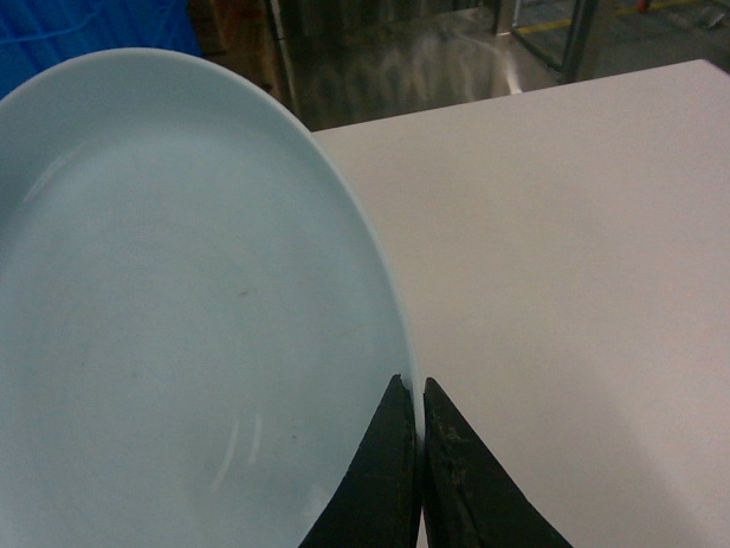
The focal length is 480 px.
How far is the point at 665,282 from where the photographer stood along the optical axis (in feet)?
1.21

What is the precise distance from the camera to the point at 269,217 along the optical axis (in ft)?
0.39

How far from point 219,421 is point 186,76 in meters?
0.09

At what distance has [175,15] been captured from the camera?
679 millimetres

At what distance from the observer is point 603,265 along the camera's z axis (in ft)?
1.27

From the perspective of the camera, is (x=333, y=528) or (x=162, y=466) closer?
(x=333, y=528)

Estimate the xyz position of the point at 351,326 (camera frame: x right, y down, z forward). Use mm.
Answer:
(-3, 12, 109)

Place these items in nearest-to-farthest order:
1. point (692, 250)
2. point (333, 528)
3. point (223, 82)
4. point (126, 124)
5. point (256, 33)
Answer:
point (333, 528)
point (223, 82)
point (126, 124)
point (692, 250)
point (256, 33)

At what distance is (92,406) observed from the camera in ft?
0.45

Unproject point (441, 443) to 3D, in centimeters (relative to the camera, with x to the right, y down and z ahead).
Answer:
(1.3, 2.8, 7.7)

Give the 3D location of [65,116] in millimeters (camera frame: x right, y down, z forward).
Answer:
(-82, -43, 130)

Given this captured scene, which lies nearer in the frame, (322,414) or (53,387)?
(322,414)

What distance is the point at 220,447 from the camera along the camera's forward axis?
0.403 feet

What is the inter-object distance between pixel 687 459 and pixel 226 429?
0.29 metres

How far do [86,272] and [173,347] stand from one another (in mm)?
37

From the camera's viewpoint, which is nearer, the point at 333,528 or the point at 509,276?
the point at 333,528

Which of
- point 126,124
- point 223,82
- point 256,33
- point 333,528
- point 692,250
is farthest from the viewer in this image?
point 256,33

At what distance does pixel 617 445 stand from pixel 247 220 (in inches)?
10.88

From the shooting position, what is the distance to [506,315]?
0.37 meters

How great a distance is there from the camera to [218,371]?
0.12m

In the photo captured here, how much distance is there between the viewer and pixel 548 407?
1.021 feet

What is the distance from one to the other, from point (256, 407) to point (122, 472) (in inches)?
1.86

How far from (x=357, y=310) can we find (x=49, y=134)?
10.2 cm
